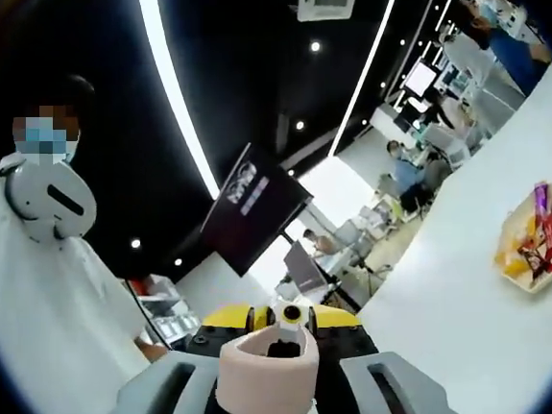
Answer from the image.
At what distance from the camera does the spot at (277, 103) appear? 2.86 meters
At what distance from the camera does the spot at (277, 314) appear? 0.23 meters
At what distance from the camera does the spot at (181, 317) appear? 2.24 meters
